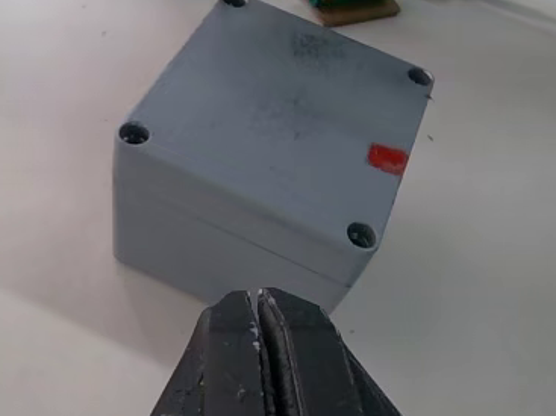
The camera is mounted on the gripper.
Q: In this picture, how far from the camera is the spot at pixel (106, 5)? Answer in mm.
A: About 244 mm.
Q: Let me know the depth of the spot at pixel (124, 229). Answer in mm.
A: About 158 mm.
Q: From where the camera stands, is the spot at pixel (217, 276) or the spot at pixel (87, 43) closer?
A: The spot at pixel (217, 276).
